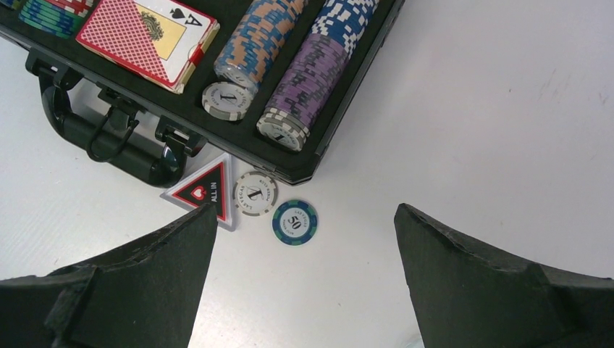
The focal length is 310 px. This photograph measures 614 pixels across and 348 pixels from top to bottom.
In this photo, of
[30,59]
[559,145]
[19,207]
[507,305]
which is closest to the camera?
[507,305]

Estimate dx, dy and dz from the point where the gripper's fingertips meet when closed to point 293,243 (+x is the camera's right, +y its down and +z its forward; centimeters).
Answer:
(-1.3, 4.4, 12.8)

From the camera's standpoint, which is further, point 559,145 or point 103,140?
point 559,145

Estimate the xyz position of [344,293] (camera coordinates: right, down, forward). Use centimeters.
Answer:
(3.0, 10.4, 27.3)

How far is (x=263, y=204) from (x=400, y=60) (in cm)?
19.4

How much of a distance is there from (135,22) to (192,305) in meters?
0.229

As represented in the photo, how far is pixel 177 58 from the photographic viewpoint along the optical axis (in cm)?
23.8

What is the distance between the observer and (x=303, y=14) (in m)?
0.252

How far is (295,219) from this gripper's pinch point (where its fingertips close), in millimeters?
134

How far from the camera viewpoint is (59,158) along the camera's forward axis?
0.284 metres

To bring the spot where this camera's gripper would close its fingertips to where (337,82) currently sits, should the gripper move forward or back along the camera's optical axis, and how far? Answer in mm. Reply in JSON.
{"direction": "forward", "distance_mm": 95}

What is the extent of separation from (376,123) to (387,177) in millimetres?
52

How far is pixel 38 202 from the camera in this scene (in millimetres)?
277

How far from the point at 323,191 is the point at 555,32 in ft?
0.957

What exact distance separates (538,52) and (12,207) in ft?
1.714

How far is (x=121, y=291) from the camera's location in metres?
0.072

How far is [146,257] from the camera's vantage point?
3.31 inches

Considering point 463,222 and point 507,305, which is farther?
point 463,222

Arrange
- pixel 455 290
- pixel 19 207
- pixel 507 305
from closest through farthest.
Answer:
pixel 507 305, pixel 455 290, pixel 19 207

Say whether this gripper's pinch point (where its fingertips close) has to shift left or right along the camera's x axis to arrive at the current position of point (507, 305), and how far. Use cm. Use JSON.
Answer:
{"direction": "right", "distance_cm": 4.4}

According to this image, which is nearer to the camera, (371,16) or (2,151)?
(371,16)

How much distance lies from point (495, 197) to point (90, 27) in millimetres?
374

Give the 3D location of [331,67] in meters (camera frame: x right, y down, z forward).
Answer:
(0.017, -0.081, 0.235)

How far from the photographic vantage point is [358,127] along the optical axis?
29.7 cm

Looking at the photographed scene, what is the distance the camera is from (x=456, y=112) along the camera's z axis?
0.302m

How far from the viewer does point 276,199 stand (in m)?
0.284

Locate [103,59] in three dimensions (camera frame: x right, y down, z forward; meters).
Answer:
(-0.163, -0.091, 0.245)
